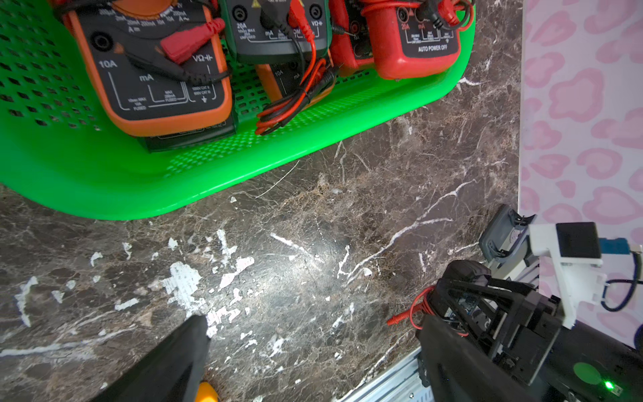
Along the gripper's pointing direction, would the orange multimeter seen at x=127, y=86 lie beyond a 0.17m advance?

no

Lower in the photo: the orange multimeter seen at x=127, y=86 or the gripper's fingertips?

the gripper's fingertips

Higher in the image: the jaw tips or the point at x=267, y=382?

the jaw tips

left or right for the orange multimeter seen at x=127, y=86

left

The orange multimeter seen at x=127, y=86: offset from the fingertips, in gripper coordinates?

left 0.110m, up 0.085m, forward 0.085m

